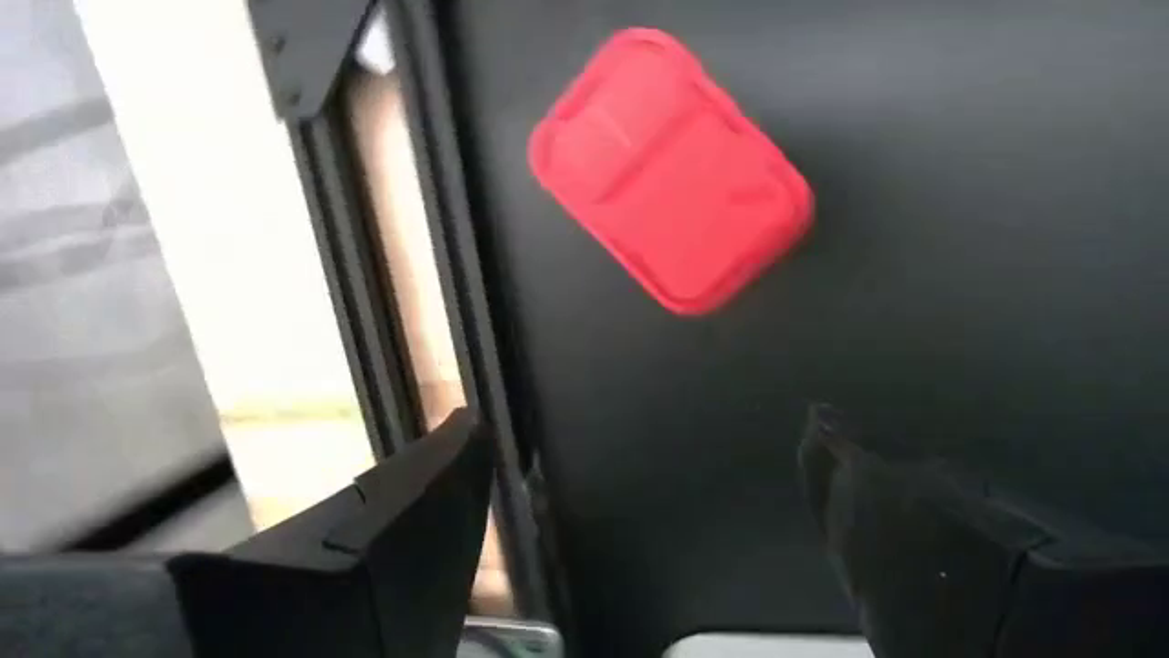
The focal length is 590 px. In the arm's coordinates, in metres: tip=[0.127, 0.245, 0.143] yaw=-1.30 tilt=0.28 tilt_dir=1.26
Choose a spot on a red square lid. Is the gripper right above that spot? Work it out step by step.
Red square lid: pixel (671, 169)
Spot straight below the gripper: (695, 315)
Gap right in the image: about 0.000 m
Gap up in the image: about 0.051 m
Image right, in the arm's axes = (cos(yaw), sin(yaw)) = (cos(-1.30), sin(-1.30)) = (0.267, -0.964)
Image up, in the arm's axes = (-sin(yaw), cos(yaw)) = (0.964, 0.267)
Move = gap right * image right + gap up * image up = 0.000 * (0.267, -0.964) + 0.051 * (0.964, 0.267) = (0.049, 0.014) m
New position = tip + move = (0.127, 0.245) + (0.049, 0.014) = (0.176, 0.259) m
Length of the move = sqrt(0.049^2 + 0.014^2) = 0.051 m
Lined up (within 0.02 m)? 0.051 >= 0.02, so no
